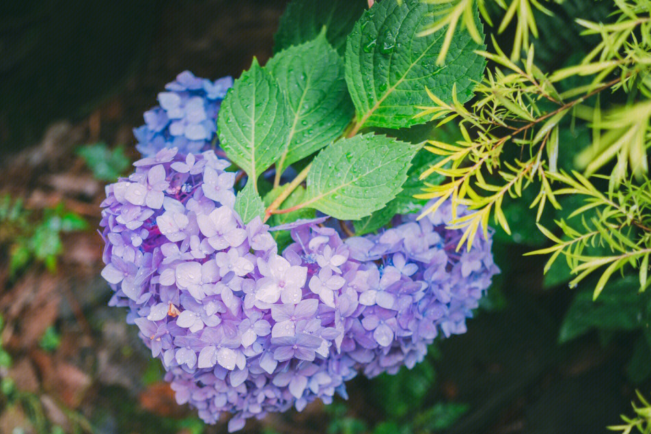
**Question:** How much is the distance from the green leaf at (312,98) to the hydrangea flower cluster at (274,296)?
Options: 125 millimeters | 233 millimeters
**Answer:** 125 millimeters

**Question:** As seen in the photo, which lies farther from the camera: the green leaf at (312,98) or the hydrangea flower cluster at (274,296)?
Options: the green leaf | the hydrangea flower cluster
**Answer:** the green leaf

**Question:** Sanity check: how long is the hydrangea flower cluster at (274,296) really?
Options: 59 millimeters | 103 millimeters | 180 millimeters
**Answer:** 180 millimeters

